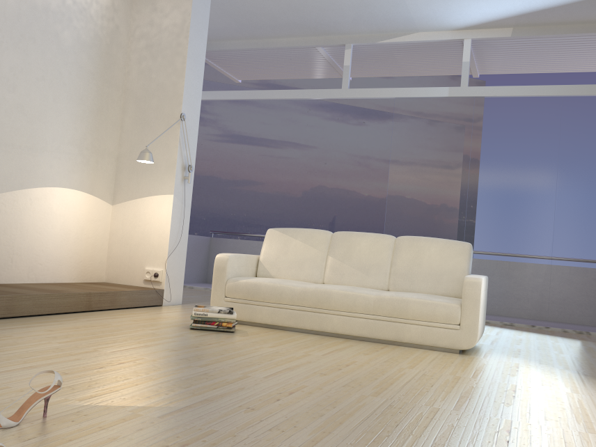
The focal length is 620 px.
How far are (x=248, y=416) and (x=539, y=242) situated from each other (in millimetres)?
5841

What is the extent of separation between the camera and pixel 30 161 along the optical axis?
5.22 meters

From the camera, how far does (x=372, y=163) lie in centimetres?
1381

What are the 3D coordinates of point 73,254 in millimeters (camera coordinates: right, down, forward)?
(-2108, 291, 5776)

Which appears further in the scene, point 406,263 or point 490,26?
point 490,26

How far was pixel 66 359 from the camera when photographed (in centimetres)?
300

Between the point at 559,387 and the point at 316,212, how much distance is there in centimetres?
1002

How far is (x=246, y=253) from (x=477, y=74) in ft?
14.5

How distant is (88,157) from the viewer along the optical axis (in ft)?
19.3

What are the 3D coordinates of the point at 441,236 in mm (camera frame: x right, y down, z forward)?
(1769, 159, 7652)

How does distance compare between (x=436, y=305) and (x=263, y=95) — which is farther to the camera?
(x=263, y=95)

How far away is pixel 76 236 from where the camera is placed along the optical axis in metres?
5.80

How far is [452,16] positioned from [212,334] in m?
5.05

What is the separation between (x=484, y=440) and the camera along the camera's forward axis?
2.23 m

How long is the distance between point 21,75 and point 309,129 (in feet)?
28.5

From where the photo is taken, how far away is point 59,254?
5.61m

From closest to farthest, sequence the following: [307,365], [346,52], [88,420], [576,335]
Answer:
1. [88,420]
2. [307,365]
3. [576,335]
4. [346,52]

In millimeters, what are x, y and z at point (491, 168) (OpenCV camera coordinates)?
(2342, -663, 7510)

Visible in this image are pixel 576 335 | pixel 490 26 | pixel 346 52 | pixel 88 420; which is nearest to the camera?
pixel 88 420

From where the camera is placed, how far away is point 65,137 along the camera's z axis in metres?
5.58

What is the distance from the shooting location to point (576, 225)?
23.4ft

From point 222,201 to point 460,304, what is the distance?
8.68m

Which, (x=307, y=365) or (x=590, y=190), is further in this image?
(x=590, y=190)
